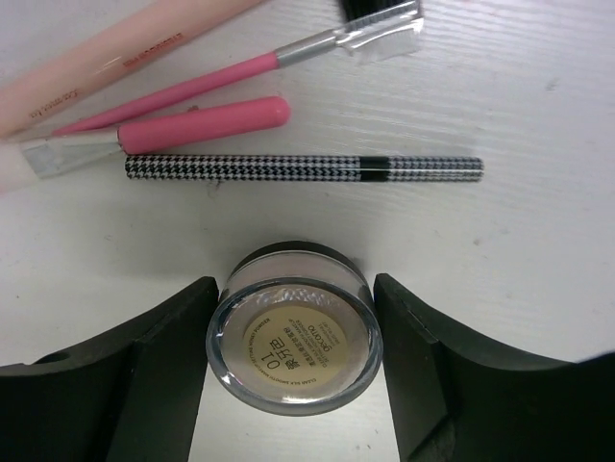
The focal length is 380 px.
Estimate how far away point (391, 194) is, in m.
0.151
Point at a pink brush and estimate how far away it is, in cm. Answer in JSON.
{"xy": [35, 159], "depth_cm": 13.7}
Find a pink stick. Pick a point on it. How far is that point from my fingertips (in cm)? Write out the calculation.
Where the fingertips would meet: pixel (296, 283), depth: about 14.9 cm
Pink stick: pixel (265, 63), depth: about 12.8 cm
Ahead = object depth - fingertip depth = 12.8 - 14.9 = -2.1 cm
Right of the fingertips: about -1.0 cm
Down from the fingertips: about -7.7 cm
Straight-line distance = sqrt(ahead^2 + right^2 + down^2) = sqrt((-2.1)^2 + (-1.0)^2 + (-7.7)^2) = 8.0 cm
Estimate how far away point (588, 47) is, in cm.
13.2
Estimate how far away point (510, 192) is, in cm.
15.3
